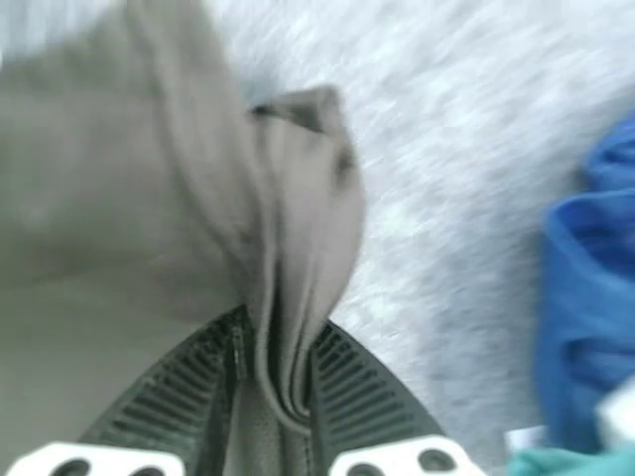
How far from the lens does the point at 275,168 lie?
135 mm

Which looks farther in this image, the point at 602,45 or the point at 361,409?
the point at 602,45

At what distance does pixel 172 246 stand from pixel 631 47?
160mm

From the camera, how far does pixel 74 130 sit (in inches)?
5.22

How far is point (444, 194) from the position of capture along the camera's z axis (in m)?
0.15

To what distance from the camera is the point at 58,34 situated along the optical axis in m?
0.13

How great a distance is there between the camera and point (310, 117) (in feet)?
0.46

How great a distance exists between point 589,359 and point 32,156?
0.585ft

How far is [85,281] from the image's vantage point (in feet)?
0.45

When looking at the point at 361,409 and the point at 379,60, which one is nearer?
the point at 361,409

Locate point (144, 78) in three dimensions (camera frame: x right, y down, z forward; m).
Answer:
(-0.048, -0.045, 0.131)

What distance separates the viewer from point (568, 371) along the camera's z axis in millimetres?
144

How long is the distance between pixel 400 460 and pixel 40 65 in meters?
0.14

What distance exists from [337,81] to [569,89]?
0.247 ft

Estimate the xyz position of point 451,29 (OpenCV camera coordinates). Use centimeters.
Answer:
(4.5, -6.4, 14.3)

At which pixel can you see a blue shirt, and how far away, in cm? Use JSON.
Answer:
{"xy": [585, 298], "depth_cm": 13.3}

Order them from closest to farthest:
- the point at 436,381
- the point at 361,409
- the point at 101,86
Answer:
the point at 361,409, the point at 101,86, the point at 436,381

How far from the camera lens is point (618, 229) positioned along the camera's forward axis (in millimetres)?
137
